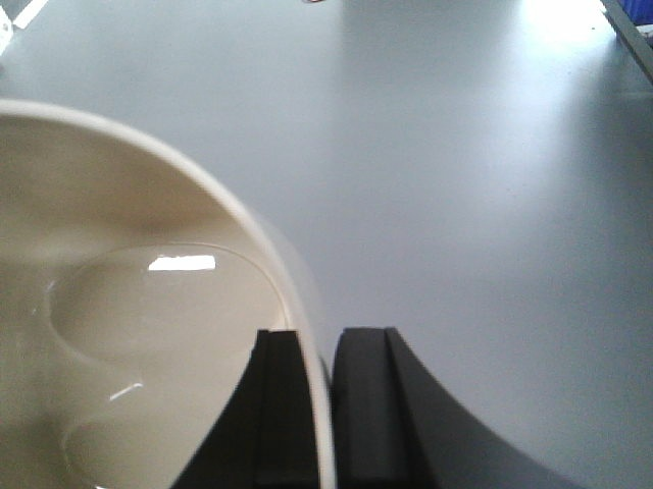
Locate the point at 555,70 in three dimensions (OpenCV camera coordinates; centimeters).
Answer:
(82.9, -56.5, 182.8)

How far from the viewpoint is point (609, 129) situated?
159.1 centimetres

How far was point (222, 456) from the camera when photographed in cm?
7.4

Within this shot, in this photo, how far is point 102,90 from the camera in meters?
2.019

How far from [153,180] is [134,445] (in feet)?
0.266

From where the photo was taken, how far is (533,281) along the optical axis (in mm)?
1243

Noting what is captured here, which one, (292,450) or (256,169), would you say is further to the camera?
(256,169)

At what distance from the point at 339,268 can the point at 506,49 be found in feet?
3.944

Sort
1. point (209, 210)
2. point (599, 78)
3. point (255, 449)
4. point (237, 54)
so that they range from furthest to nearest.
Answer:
point (237, 54), point (599, 78), point (209, 210), point (255, 449)

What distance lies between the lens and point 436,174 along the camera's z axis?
1530 mm

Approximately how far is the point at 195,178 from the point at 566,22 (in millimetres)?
2275

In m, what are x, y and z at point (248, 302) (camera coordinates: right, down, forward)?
(-0.024, 0.024, 0.161)

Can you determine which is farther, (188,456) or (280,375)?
(188,456)

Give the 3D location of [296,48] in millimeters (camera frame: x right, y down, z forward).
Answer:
(-118, -741, 2090)

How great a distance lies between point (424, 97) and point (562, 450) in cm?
121.2

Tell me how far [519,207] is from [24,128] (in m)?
1.424

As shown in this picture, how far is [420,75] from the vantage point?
6.188 ft

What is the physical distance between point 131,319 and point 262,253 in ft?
0.152

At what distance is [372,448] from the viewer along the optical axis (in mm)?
82

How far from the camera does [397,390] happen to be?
9.2cm

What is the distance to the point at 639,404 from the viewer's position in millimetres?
1025

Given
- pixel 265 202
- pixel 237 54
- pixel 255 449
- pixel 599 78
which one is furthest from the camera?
pixel 237 54

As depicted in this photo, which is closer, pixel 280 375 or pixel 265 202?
pixel 280 375
